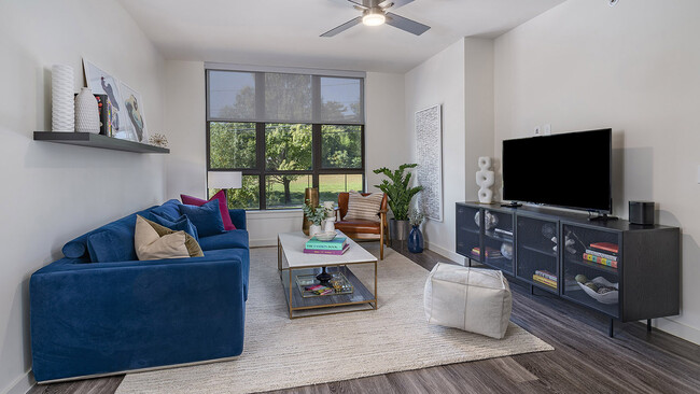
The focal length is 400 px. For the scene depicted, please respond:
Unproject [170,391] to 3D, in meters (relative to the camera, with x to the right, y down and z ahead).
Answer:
(-0.92, 1.00, 2.03)

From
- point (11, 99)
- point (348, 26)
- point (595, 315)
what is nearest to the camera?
point (11, 99)

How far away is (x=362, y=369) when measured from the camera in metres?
2.23

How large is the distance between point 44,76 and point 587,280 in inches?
146

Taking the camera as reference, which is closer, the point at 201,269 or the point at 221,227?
the point at 201,269

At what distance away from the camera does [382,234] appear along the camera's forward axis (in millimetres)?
4891

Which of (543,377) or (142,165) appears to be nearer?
(543,377)

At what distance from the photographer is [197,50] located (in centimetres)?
496

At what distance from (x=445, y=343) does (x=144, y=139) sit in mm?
3413

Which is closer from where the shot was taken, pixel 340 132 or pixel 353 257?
pixel 353 257

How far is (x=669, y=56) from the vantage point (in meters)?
2.67

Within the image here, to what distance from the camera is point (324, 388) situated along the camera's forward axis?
207 cm

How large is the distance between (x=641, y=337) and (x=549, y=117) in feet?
6.66

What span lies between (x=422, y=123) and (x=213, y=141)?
3.01 meters

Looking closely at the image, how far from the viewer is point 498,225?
3.83 metres

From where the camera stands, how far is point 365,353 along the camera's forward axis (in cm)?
243

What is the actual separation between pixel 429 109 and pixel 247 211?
2972 mm

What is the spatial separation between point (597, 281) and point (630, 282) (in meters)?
0.24

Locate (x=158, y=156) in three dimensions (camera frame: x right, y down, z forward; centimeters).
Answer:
(-233, -49, 483)

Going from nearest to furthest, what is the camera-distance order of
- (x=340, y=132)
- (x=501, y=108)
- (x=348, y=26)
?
(x=348, y=26) < (x=501, y=108) < (x=340, y=132)

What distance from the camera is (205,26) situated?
4.13 m

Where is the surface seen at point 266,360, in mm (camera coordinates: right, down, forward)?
(-497, 972, 2357)

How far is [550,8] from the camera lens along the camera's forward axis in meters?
3.67
